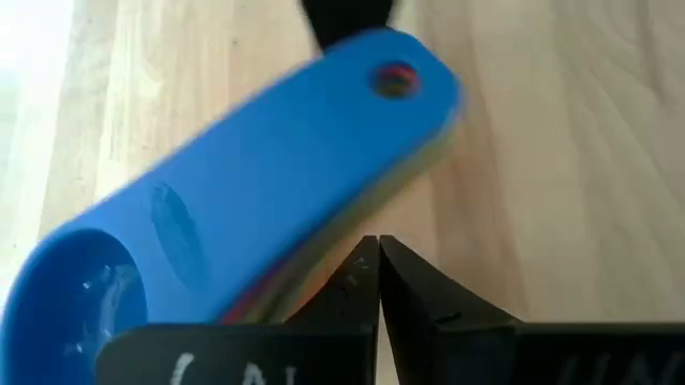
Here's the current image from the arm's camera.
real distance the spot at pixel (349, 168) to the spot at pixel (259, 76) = 11 cm
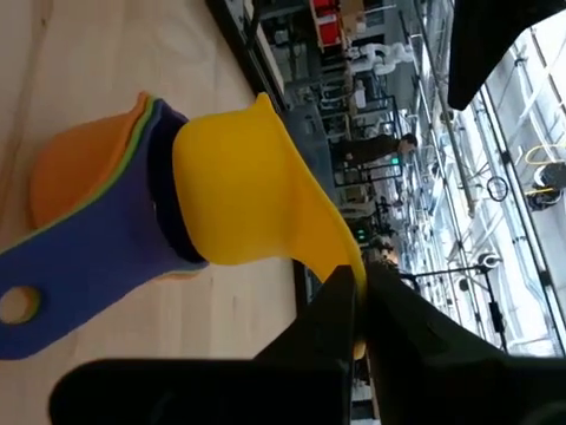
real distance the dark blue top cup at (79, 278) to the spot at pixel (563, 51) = 442 cm
